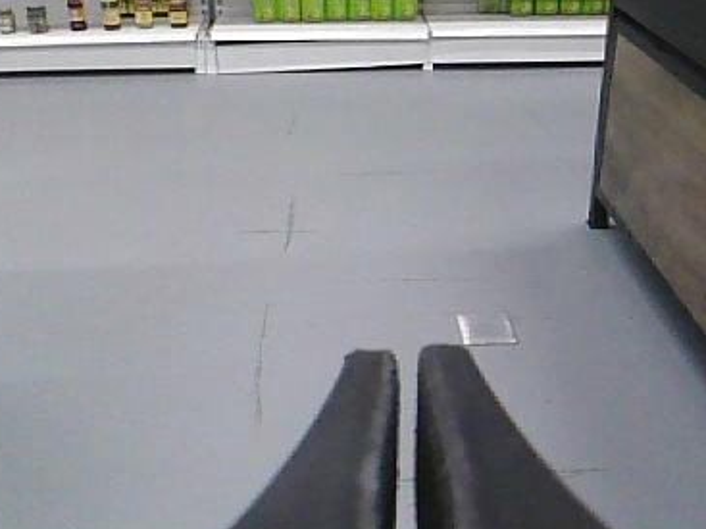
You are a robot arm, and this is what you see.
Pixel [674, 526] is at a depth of 150.7 cm.
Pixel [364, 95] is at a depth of 367.0 cm.
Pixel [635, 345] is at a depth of 197.9 cm.
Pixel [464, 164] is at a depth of 296.8 cm.
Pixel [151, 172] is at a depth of 294.9 cm.
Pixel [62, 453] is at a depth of 172.8 cm.
